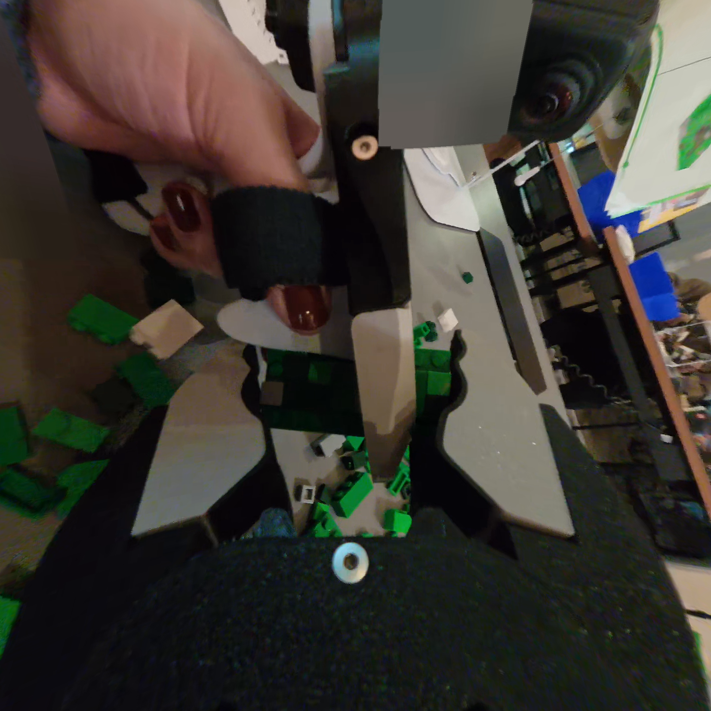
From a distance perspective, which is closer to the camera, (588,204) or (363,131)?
(363,131)

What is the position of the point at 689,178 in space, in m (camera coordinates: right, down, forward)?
(0.306, -0.163, 0.277)

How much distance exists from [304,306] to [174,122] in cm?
5.1

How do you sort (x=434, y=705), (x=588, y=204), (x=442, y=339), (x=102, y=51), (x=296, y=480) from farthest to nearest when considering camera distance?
(x=588, y=204) → (x=442, y=339) → (x=296, y=480) → (x=102, y=51) → (x=434, y=705)

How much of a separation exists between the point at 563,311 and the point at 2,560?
1978mm

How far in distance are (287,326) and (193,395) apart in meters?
0.036

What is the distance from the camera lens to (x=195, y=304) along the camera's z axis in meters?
0.136

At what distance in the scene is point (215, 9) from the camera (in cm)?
19.0

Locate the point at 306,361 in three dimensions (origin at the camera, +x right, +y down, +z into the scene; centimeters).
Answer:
(-1.7, 0.2, 10.3)

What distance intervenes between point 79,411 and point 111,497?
57 mm

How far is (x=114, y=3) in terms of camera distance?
0.205 ft

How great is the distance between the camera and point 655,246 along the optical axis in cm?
199.1

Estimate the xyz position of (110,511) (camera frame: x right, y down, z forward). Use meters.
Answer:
(-0.050, 0.031, 0.061)

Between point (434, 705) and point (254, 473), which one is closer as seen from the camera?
point (434, 705)

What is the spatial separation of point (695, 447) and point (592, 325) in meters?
0.607

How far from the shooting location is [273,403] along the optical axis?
0.104m

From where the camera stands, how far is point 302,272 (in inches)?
2.97

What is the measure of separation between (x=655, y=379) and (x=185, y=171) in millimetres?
1719

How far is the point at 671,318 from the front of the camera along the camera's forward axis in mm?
1312

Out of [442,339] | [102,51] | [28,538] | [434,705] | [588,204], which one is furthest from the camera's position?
[588,204]

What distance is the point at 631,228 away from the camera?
4.779 feet

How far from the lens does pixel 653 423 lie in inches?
48.30

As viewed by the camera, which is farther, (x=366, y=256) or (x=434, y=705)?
(x=366, y=256)
